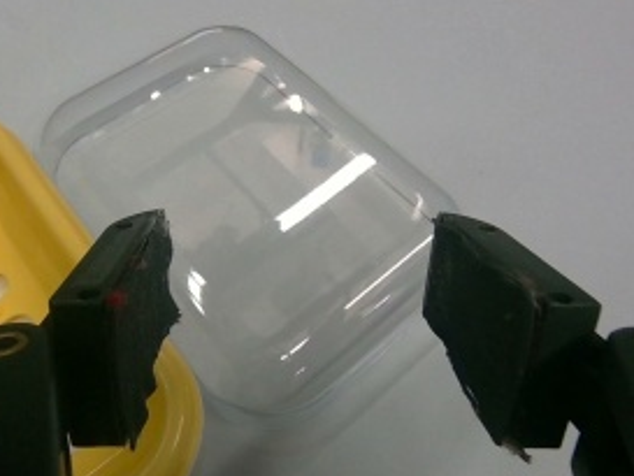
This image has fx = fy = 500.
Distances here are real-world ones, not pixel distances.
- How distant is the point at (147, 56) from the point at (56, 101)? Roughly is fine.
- 42 mm
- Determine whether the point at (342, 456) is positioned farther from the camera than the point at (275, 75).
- no
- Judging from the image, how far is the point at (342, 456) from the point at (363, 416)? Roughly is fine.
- 12 mm
